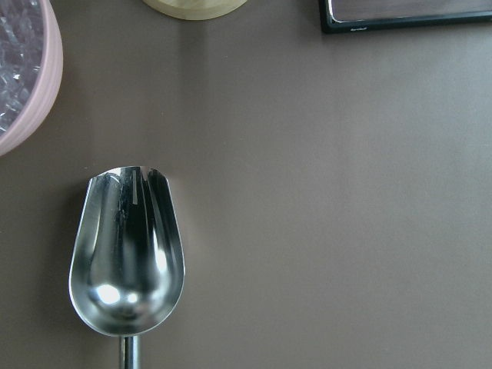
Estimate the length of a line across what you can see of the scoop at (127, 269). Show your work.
Actual span ≈ 14.9 cm
Endpoints: (116, 335), (146, 167)
Apparent span = √((146 - 116)² + (335 - 167)²) = 171 px
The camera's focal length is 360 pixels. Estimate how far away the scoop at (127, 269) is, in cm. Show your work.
Depth = focal length · actual span / apparent span = 360 · 14.9 / 171 = 31.4 cm
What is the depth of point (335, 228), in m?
0.355
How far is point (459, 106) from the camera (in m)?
0.361
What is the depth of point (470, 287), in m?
0.365
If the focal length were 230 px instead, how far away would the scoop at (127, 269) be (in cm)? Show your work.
Depth = focal length · actual span / apparent span = 230 · 14.9 / 171 = 20.0 cm
